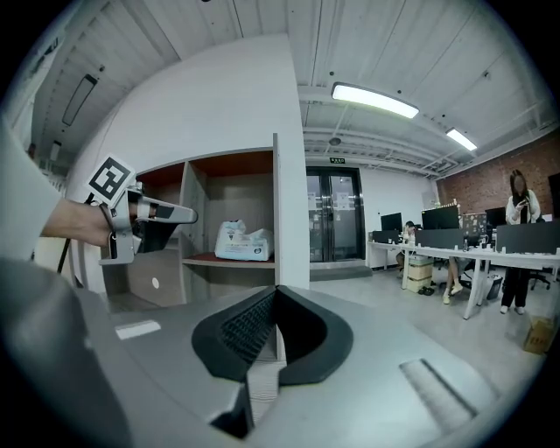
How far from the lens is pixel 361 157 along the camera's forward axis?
8.825ft

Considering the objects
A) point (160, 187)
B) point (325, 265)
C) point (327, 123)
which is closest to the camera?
point (160, 187)

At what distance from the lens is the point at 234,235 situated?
31.9 cm

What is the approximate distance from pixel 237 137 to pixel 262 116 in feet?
0.448

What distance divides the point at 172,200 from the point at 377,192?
3886 mm

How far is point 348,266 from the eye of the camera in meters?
2.878

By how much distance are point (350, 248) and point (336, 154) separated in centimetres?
226.3

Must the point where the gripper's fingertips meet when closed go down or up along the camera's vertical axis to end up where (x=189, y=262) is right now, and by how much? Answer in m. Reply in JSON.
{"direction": "down", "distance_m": 0.045}

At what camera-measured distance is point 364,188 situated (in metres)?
2.938

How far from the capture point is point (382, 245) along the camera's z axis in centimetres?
227.6

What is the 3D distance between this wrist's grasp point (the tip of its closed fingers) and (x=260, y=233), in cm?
22.4

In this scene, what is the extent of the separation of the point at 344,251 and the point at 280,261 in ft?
10.457

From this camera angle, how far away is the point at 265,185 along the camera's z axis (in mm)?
420

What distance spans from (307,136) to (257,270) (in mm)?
2401

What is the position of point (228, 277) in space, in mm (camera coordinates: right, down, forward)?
(-170, 184, 405)

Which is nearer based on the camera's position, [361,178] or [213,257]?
[213,257]

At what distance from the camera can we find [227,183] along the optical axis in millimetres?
427

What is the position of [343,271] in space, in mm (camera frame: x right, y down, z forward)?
(1429, 1106, 2709)

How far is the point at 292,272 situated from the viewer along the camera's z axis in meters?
0.399

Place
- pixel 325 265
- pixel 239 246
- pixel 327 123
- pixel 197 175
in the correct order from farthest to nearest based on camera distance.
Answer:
pixel 325 265 → pixel 327 123 → pixel 197 175 → pixel 239 246

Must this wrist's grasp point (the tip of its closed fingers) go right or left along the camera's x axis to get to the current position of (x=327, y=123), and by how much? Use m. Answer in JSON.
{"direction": "right", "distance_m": 0.804}

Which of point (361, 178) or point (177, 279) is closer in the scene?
point (177, 279)

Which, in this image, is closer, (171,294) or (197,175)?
(197,175)

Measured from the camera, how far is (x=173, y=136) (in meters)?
0.460

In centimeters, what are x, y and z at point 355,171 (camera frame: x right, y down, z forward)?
(196.6, -134.1, 303.2)

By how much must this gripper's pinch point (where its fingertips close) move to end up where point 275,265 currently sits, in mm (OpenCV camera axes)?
(-3, 38, 166)

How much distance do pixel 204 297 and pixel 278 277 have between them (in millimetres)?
286
